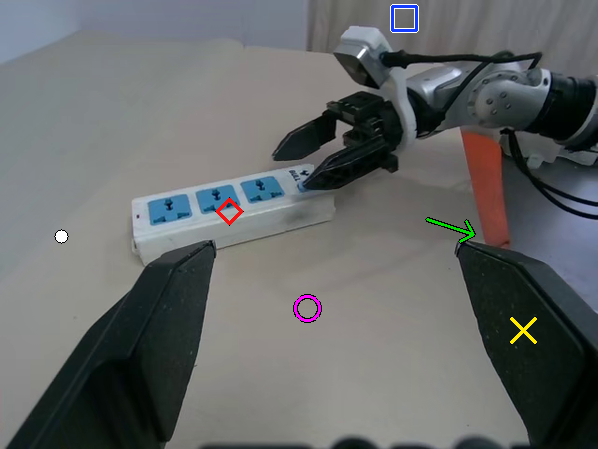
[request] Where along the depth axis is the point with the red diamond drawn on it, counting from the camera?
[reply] approximately 0.313 meters
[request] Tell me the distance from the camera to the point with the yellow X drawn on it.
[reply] approximately 0.074 meters
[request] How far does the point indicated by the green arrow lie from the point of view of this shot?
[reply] approximately 0.344 meters
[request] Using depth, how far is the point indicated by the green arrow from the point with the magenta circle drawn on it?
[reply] approximately 0.178 meters
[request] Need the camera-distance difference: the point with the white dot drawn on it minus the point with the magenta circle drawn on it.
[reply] approximately 0.046 meters
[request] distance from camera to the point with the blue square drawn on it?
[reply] approximately 1.105 meters
